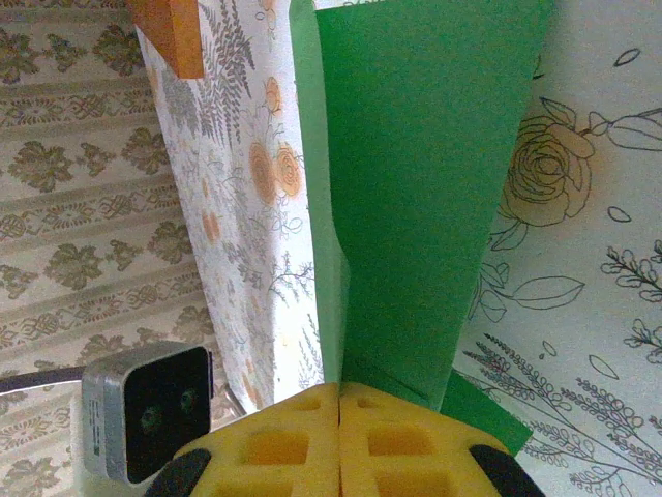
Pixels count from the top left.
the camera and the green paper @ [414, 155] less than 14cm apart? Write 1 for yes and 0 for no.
1
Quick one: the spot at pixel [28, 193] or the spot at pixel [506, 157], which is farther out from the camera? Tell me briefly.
The spot at pixel [28, 193] is the farther one.
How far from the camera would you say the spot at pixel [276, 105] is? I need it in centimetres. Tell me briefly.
21.0cm from the camera.
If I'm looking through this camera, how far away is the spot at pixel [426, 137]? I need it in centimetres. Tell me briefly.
I'd say 9.4cm.
